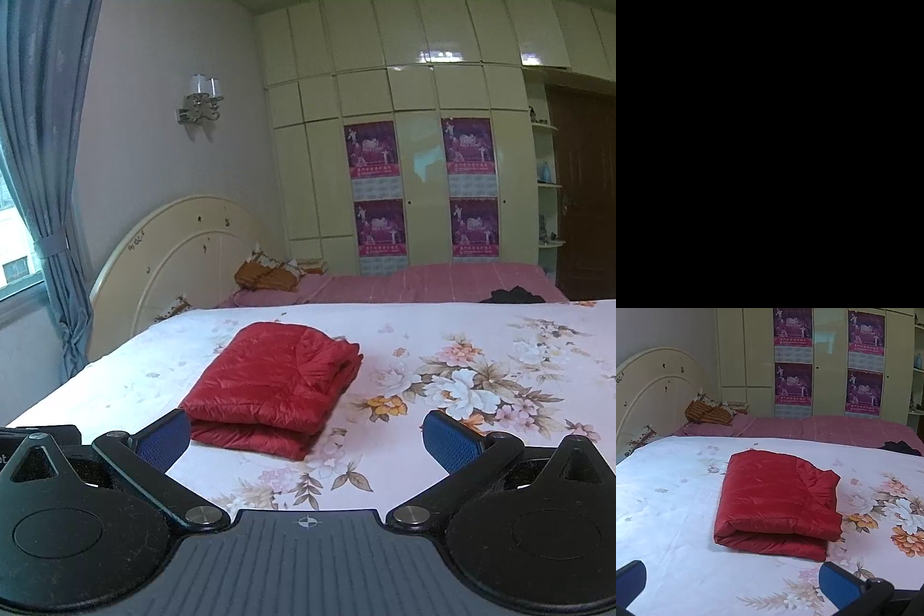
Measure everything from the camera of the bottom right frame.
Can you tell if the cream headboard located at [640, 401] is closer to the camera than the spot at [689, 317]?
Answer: yep
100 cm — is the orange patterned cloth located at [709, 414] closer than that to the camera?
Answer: nope
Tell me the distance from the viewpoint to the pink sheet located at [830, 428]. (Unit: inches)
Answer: 78.2 in
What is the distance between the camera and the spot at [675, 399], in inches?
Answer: 68.2 in
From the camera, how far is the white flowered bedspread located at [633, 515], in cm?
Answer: 51.8 cm
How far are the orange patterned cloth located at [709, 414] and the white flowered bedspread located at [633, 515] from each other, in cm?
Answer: 158.2 cm
